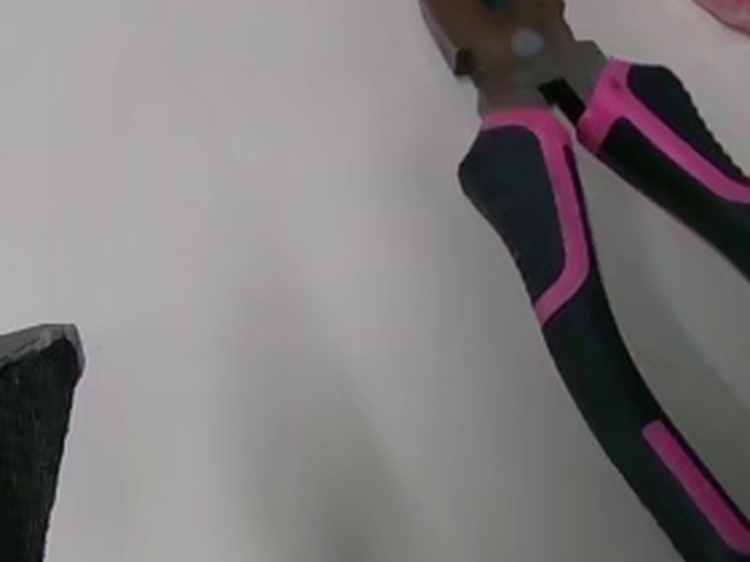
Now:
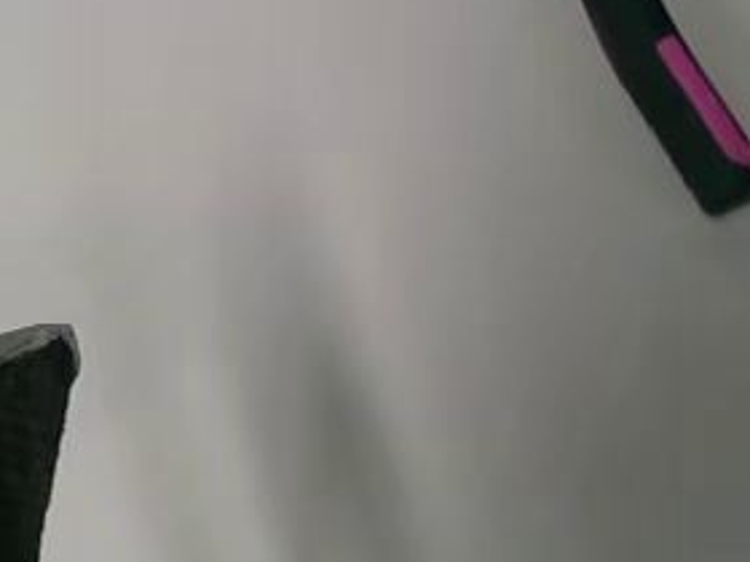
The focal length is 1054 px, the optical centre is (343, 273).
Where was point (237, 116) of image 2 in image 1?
[219, 527]
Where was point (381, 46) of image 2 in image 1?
[362, 440]
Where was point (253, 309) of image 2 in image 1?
out of view
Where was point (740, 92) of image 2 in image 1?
[732, 462]
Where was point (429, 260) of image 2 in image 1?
out of view
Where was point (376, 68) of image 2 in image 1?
[358, 463]
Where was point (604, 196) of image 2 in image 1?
out of view
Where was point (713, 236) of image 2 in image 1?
out of view
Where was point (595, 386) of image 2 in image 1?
out of view
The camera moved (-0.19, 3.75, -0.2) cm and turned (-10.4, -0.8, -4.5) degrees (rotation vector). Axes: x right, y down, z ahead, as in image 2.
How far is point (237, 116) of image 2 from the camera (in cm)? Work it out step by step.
Match in image 1: (219, 527)
Lens distortion: small
Without the rotation = (219, 527) rotated by (10.4, 0.8, 4.5) degrees = (225, 321)
Disparity in y = 321 − 116 = 205 px
Pixels from centre = 321 − 273 = 48 px
Depth = (focal length × move down − pixels from centre × move ahead) ÷ disparity = (1054 × 3.75 − 48 × (-0.2)) ÷ 205 = (3952.5 − (-9.6)) ÷ 205 = 3962.1 ÷ 205 = 19.3 cm
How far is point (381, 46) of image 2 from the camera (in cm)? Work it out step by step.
Match in image 1: (362, 440)
Lens distortion: small
Without the rotation = (362, 440) rotated by (10.4, 0.8, 4.5) degrees = (371, 249)
Disparity in y = 249 − 46 = 203 px
Pixels from centre = 249 − 273 = -24 px
Depth = (focal length × move down − pixels from centre × move ahead) ÷ disparity = (1054 × 3.75 − (-24) × (-0.2)) ÷ 203 = (3952.5 − 4.8) ÷ 203 = 3947.7 ÷ 203 = 19.4 cm
